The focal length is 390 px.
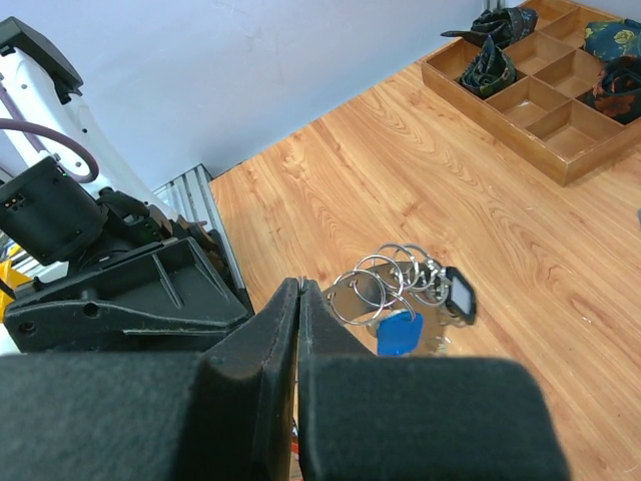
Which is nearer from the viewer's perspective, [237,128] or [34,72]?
[34,72]

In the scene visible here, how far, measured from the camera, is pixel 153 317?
18.6 centimetres

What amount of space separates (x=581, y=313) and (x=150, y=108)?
75.1 cm

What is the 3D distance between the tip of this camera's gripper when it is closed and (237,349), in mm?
68

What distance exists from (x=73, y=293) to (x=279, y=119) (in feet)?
2.299

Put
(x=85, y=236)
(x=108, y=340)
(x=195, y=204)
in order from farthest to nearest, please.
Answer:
(x=195, y=204), (x=85, y=236), (x=108, y=340)

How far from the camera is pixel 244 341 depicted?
87 millimetres

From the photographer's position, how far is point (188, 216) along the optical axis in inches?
29.75

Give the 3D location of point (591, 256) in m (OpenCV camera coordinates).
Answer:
(0.333, 0.022, 0.469)

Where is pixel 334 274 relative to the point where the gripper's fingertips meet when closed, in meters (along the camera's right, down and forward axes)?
(0.031, 0.034, 0.428)

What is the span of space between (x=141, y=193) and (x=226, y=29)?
38.0cm

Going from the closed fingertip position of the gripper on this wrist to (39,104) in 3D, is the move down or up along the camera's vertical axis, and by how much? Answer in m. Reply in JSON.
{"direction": "up", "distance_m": 0.145}

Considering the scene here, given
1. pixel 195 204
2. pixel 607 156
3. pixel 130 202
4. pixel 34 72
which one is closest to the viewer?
pixel 130 202

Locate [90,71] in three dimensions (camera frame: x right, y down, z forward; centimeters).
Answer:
(-38.1, -27.9, 64.7)

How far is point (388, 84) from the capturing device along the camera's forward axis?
0.788 metres

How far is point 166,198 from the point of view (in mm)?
812

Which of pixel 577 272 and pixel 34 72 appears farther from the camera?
pixel 577 272

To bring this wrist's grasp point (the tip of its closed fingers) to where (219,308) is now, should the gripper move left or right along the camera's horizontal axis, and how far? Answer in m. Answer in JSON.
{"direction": "left", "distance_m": 0.040}

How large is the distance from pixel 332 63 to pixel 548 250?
554 mm

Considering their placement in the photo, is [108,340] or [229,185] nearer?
[108,340]

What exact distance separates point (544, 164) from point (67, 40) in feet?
2.440

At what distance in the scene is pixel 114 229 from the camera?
12.66 inches

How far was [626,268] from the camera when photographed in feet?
1.469

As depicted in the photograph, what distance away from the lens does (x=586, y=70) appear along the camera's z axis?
0.599 meters

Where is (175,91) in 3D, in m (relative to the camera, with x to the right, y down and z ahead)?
(-0.264, -0.272, 0.721)

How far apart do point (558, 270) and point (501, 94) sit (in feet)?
0.971

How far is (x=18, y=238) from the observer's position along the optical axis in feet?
0.822
